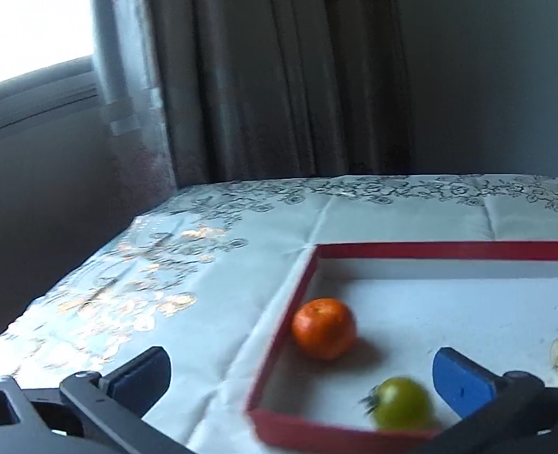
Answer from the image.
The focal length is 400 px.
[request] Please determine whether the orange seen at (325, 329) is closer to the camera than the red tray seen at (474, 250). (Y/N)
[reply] Y.
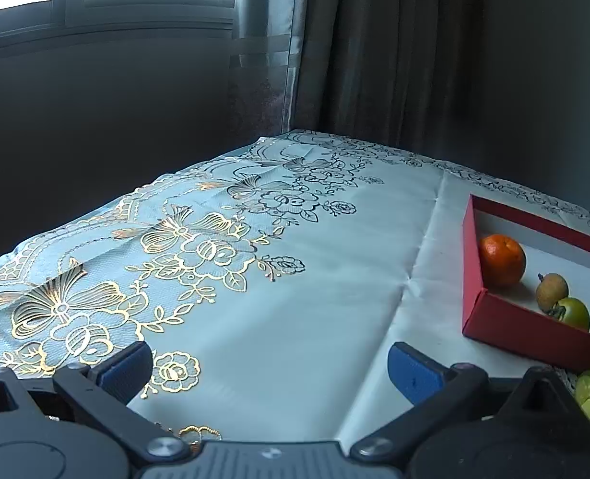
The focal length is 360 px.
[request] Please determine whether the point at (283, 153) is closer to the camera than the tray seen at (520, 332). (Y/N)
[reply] N.
